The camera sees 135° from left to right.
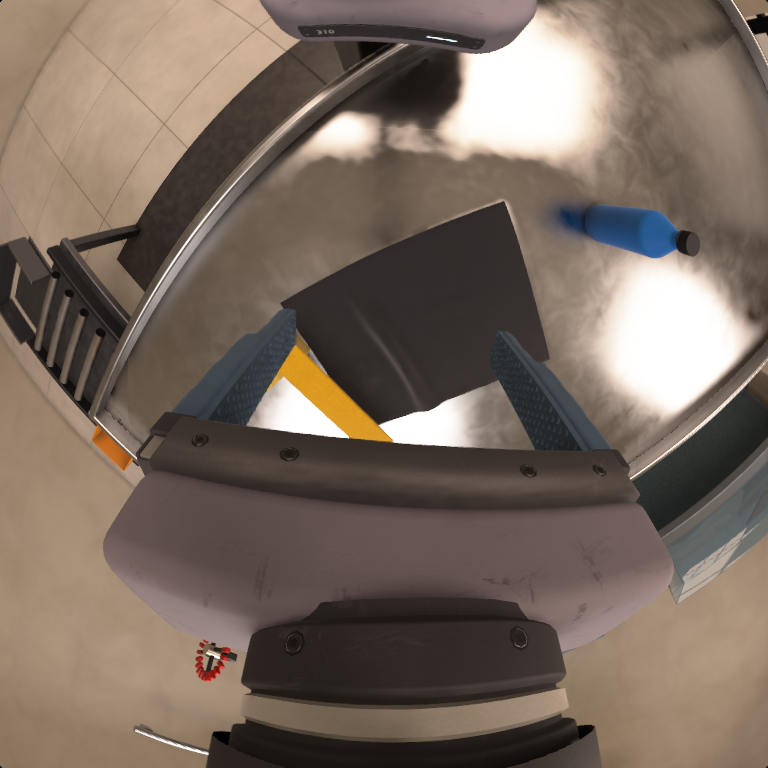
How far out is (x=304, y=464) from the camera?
0.231 feet

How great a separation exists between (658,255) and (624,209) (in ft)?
0.286

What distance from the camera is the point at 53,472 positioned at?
4.970 ft

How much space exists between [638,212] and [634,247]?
0.165ft

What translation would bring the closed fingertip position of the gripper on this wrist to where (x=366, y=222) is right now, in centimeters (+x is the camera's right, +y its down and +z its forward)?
(-3.4, -21.2, 24.4)

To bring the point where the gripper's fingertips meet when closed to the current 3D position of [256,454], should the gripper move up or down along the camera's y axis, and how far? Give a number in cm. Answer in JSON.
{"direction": "down", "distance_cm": 4.7}

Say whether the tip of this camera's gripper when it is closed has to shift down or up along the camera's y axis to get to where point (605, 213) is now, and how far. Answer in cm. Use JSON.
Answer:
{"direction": "up", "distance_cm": 22.7}

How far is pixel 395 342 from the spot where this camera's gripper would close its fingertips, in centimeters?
33.5

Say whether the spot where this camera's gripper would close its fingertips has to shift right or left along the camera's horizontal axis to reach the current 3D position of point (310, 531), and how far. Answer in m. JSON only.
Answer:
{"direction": "left", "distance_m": 0.021}

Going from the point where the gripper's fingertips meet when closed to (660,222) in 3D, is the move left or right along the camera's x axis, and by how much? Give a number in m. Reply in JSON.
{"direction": "right", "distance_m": 0.340}

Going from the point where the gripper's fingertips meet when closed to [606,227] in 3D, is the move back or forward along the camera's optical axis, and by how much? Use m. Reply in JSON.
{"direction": "forward", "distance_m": 0.162}

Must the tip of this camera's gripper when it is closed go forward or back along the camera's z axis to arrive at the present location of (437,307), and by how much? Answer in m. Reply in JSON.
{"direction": "forward", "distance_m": 0.308}

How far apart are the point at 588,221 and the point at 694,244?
0.208 meters

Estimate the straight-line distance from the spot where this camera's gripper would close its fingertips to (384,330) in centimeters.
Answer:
32.6

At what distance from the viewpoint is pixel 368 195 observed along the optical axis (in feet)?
1.405

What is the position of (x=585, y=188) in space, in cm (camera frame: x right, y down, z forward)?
(33.0, -32.1, 39.6)

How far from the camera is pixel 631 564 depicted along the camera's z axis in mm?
48

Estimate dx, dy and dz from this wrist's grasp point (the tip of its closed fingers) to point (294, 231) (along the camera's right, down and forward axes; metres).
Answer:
(-0.146, -0.206, 0.250)

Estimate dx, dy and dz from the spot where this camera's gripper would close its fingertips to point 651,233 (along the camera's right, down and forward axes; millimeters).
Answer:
(330, -159, 77)

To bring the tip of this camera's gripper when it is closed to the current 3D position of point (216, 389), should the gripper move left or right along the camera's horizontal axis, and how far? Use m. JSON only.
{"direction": "left", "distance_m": 0.070}
